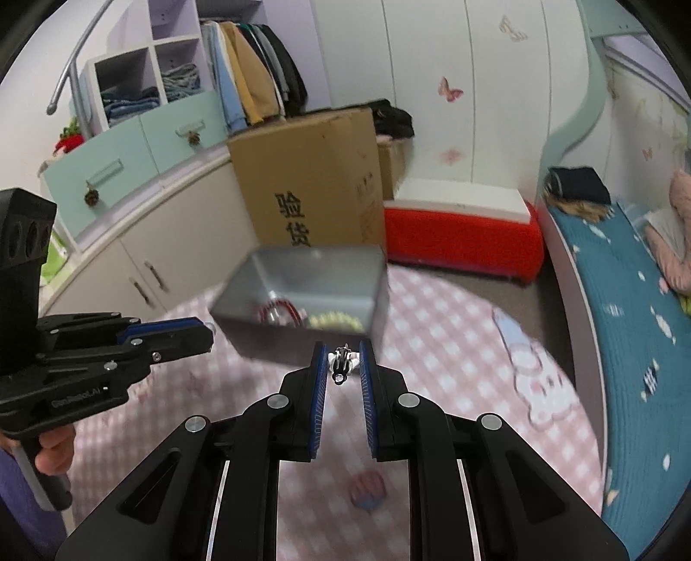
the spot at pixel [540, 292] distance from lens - 108.6 centimeters
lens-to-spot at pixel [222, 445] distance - 6.3 centimeters
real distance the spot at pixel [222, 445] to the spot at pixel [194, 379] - 21.9 centimeters
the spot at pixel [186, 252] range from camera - 78.1 centimeters
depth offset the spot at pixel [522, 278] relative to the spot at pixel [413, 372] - 89.1 centimeters
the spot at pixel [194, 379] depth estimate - 24.0 centimeters
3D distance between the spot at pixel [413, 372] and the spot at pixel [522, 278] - 122.8 centimeters
